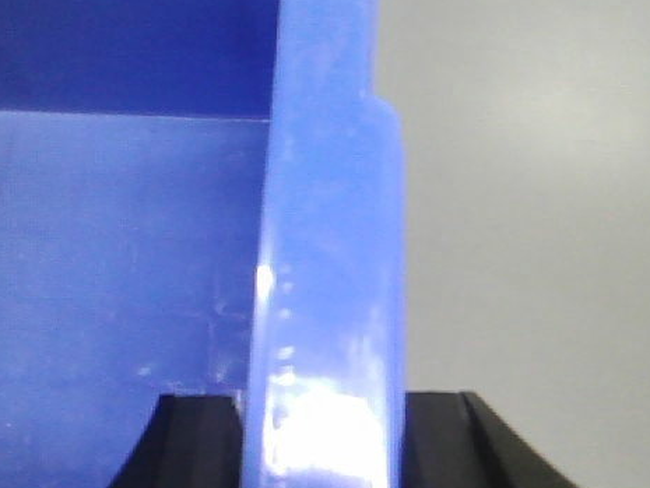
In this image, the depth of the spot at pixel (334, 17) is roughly 12.2 cm.
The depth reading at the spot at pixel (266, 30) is 24.5 cm.
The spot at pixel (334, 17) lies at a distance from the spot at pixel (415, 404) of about 6.7 cm.
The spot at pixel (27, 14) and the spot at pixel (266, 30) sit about 8.5 cm from each other.
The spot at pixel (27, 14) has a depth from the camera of 24.6 cm.
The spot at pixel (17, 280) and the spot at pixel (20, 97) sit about 7.9 cm from each other.
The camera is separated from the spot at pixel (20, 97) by 29.4 cm.
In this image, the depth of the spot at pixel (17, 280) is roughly 28.2 cm.
